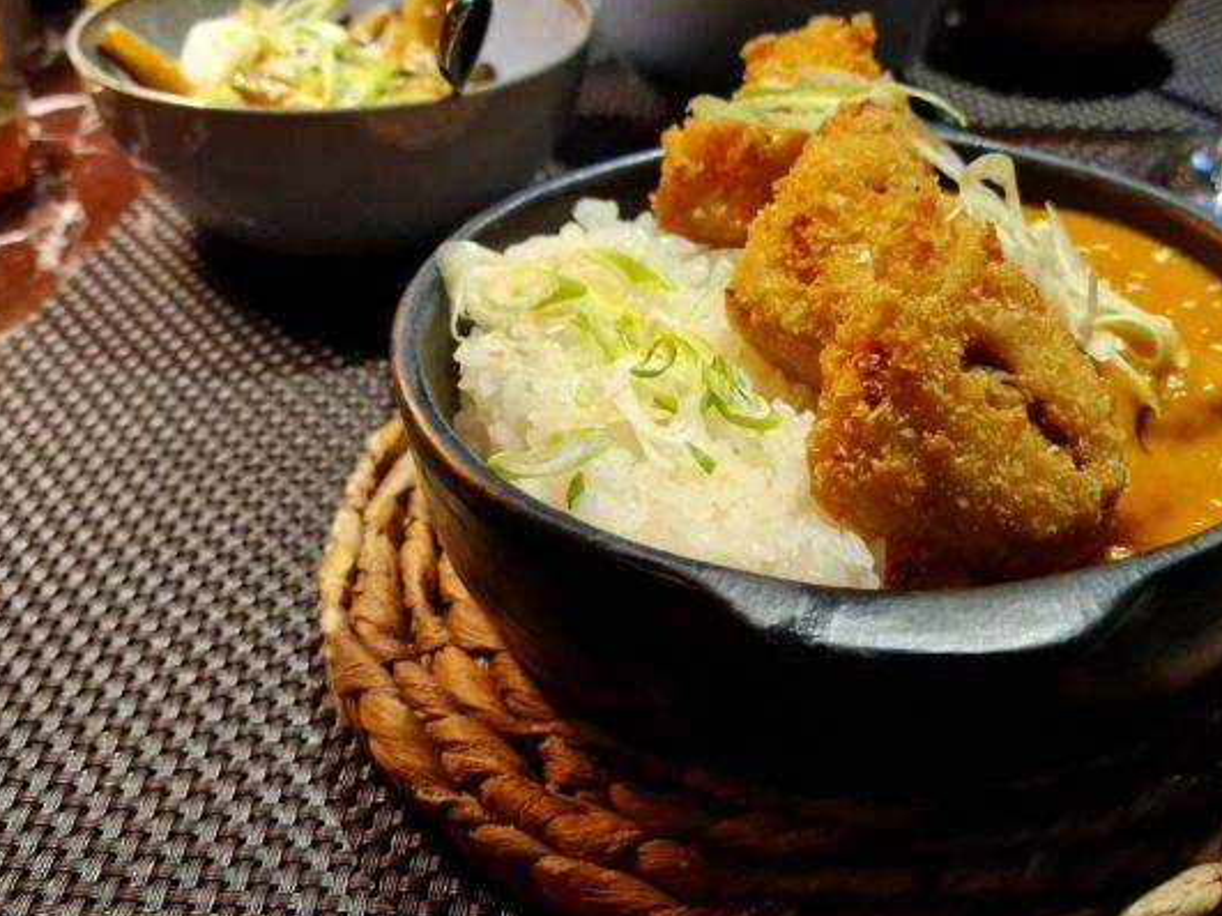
Q1. In the actual world, the black ceramic bowl at (868, 640) is how far from the woven rattan trivet at (866, 855), in cm? Leave out the unit.
A1. 5.3

Q2. The side dish of vegetables at (302, 51) vs the black ceramic bowl at (868, 640), which is nearer the lens?
A2. black ceramic bowl

